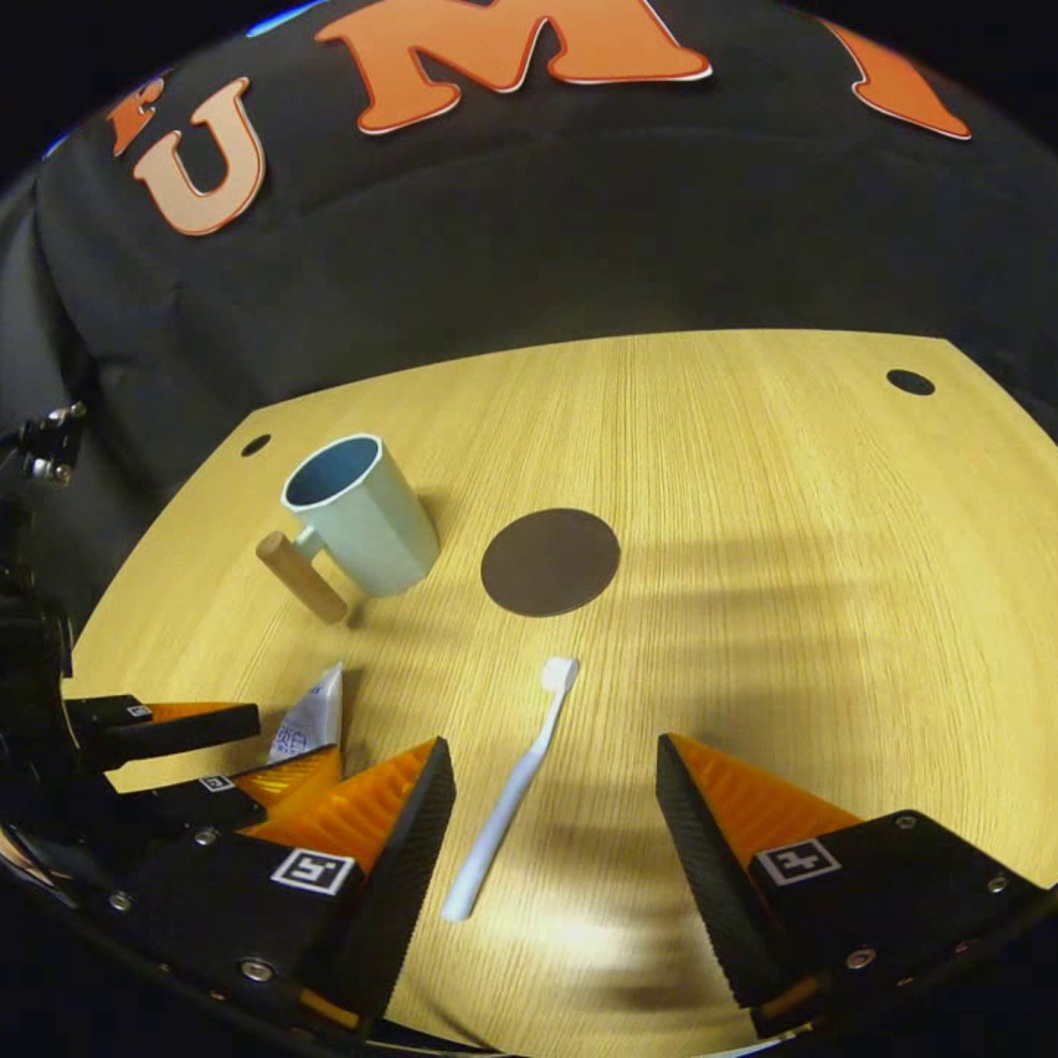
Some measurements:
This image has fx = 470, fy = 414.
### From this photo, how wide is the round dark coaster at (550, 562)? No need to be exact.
Close to 95mm.

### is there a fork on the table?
No, there's no fork on the table.

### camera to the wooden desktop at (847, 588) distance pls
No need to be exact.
Looks like 241mm.

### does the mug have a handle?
yes, a brown one

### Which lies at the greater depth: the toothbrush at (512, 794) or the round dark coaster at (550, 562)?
The round dark coaster is farther.

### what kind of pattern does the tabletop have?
light wood grain

